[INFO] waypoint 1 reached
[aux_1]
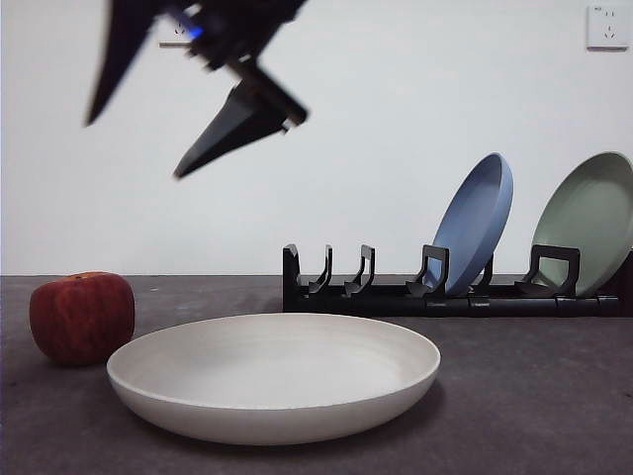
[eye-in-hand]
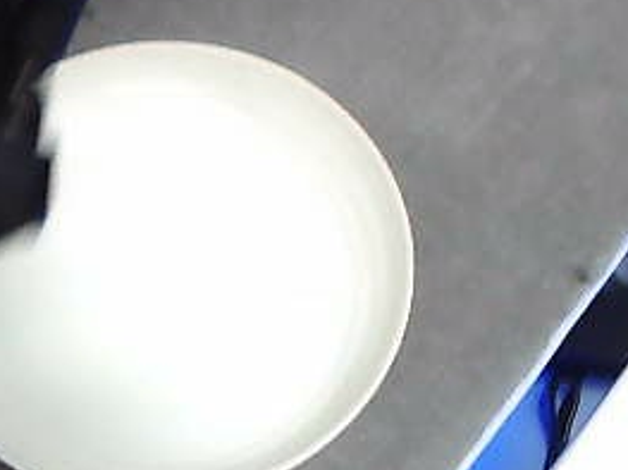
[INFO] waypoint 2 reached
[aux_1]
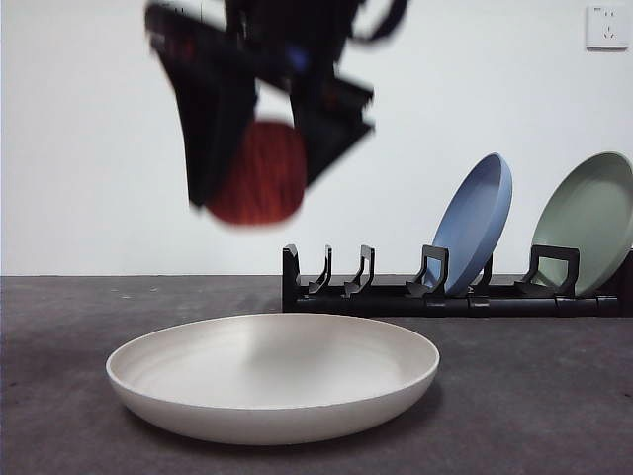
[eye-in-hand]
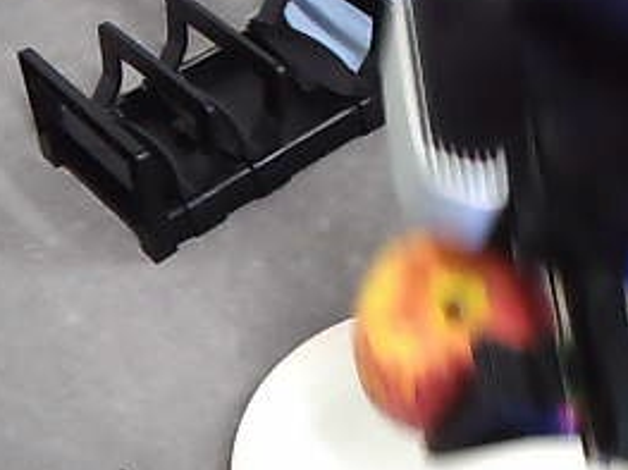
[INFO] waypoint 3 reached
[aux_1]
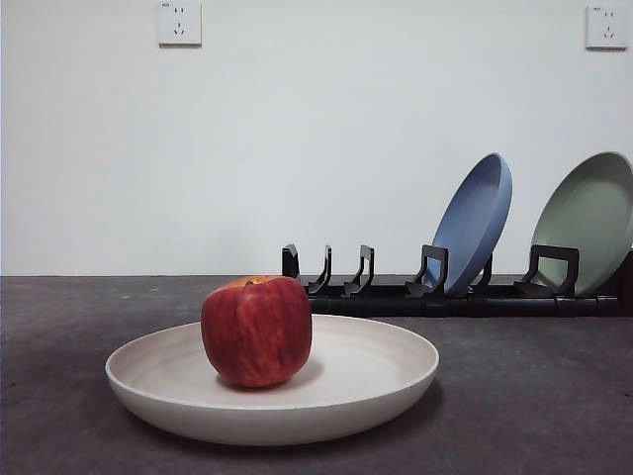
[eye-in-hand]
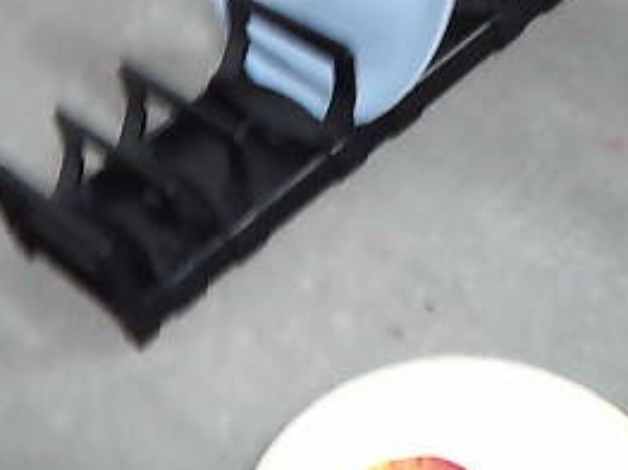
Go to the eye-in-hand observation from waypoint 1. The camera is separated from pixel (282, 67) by 50.1 centimeters.
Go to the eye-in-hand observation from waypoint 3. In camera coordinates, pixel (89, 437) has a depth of 55.2 centimeters.
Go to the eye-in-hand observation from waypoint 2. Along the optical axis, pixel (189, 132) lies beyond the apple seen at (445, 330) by 31.0 centimeters.
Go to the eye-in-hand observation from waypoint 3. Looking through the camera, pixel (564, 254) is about 59.4 centimeters away.
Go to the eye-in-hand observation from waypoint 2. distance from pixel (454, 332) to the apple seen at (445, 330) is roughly 0.4 centimeters
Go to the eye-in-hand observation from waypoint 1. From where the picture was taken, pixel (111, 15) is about 50.9 centimeters away.
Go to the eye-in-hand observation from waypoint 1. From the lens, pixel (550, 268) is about 46.1 centimeters away.
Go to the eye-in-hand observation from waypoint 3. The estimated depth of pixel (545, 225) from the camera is 60.9 centimeters.
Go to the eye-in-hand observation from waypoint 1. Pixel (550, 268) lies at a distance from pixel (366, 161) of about 9.0 centimeters.
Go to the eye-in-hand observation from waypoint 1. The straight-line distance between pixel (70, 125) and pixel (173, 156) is 4.6 centimeters.
